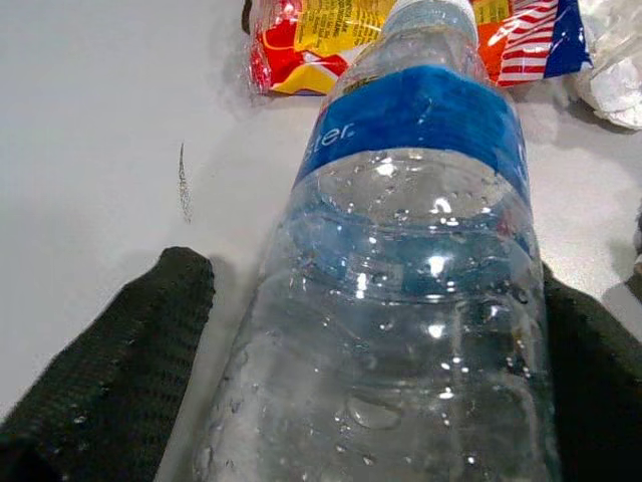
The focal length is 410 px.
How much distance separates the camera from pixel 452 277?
0.067 meters

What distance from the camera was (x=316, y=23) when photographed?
0.180 meters

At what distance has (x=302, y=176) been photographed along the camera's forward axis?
0.087 meters

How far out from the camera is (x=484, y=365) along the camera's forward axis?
0.063 meters

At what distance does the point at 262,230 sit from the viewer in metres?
0.152

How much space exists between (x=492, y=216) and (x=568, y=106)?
14.9 centimetres

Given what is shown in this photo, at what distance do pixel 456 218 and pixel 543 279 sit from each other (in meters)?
0.025

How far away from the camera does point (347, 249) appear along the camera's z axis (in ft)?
0.236

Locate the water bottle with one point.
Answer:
(401, 282)

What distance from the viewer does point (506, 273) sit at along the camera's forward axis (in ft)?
0.231

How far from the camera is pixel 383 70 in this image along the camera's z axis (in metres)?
0.094

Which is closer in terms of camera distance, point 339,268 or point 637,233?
point 339,268

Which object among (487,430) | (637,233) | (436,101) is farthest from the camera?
(637,233)

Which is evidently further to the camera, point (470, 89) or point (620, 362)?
point (470, 89)

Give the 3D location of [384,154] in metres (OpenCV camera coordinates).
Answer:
(0.012, -0.015, 0.077)

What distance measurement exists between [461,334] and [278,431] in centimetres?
3.2

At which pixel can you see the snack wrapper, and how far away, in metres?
(331,34), 0.178 metres

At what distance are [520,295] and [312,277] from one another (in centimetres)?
3.7

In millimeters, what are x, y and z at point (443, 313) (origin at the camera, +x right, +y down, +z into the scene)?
(20, 13, 65)
